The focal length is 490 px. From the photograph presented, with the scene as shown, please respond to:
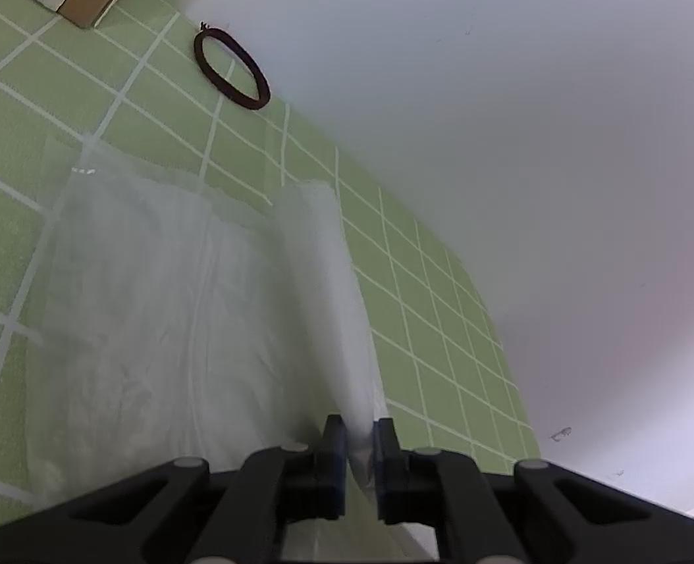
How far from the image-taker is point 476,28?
0.351 meters

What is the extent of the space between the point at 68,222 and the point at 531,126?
0.381 meters

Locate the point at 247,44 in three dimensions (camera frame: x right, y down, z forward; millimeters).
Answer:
(-81, -193, 360)

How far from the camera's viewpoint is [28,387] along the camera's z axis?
12.6cm

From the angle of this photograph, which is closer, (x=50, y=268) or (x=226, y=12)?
(x=50, y=268)

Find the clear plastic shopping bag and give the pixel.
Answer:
[166,312]

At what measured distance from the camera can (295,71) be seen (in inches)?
14.90

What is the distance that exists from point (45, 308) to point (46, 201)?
50mm

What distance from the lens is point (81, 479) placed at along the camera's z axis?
4.73 inches

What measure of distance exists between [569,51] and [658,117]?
12.2cm

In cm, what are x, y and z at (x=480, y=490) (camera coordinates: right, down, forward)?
(2.4, 3.7, 7.9)

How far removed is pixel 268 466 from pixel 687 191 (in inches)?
21.57

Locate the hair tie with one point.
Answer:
[232,70]

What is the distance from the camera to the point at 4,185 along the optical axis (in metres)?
0.155

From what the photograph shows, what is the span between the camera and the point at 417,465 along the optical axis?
0.101m

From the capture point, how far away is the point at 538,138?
41.5 centimetres

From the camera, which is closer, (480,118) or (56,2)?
(56,2)

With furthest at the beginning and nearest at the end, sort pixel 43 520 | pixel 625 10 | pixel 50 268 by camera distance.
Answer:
pixel 625 10
pixel 50 268
pixel 43 520

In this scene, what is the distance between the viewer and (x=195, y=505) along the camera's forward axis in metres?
0.078
